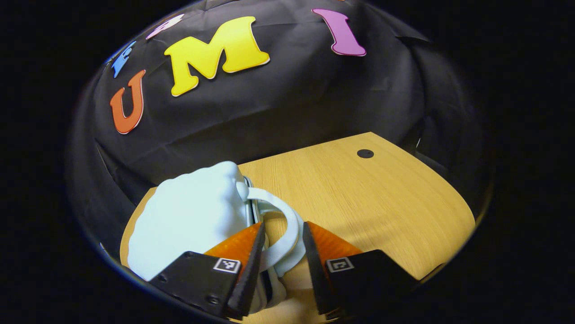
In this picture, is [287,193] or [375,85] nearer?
[287,193]

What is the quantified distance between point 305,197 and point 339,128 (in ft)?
1.019

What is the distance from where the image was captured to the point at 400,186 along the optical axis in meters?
0.254

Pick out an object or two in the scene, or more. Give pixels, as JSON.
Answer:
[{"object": "pale blue suitcase", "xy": [188, 220]}]

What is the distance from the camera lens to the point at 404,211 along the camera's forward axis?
0.199 m

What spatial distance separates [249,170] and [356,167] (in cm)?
31.9

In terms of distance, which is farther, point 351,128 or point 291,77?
point 351,128

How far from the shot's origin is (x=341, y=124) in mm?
457

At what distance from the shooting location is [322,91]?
381mm

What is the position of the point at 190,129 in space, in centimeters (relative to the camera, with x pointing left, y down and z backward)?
(31.7, -13.0, -38.7)

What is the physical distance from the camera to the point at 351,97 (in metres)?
0.400

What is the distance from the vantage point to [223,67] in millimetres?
299

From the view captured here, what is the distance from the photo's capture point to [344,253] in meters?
0.076

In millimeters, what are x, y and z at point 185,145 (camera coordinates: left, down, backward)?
(357, -76, -413)

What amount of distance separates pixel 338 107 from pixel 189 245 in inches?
20.34

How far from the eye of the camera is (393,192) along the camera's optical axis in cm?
25.0

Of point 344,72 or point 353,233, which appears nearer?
point 353,233

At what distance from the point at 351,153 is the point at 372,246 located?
0.309m
